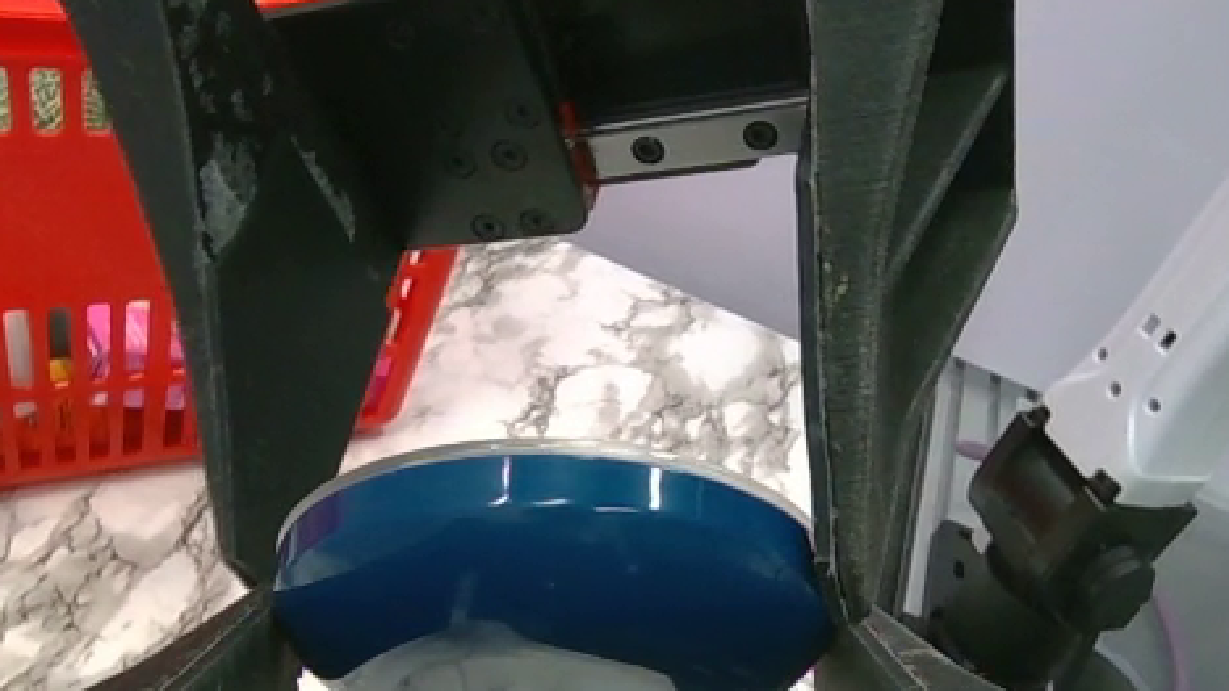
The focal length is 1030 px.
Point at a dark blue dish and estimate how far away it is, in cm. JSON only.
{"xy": [544, 595], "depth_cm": 11.2}
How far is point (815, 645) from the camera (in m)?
0.125
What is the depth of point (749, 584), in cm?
11.5
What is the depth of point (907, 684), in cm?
10.7
